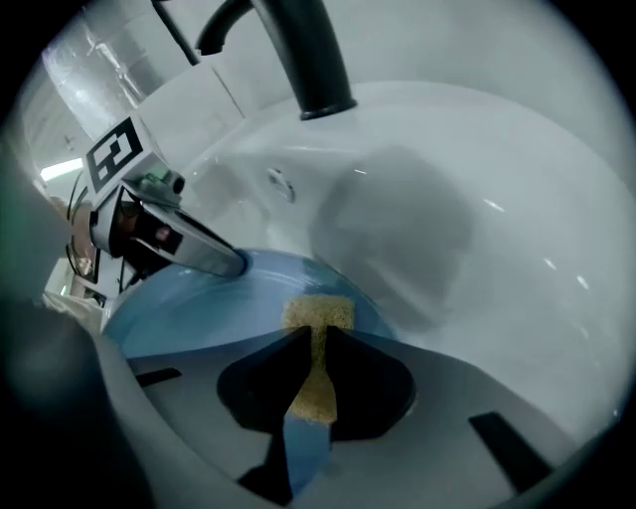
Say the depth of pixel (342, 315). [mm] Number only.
116

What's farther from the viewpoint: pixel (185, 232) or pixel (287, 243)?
pixel (287, 243)

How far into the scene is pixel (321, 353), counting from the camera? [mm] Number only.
108

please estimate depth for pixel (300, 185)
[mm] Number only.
92

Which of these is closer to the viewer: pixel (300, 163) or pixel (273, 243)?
pixel (300, 163)

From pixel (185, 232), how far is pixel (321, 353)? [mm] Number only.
142

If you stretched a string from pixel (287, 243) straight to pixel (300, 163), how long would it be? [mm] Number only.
120

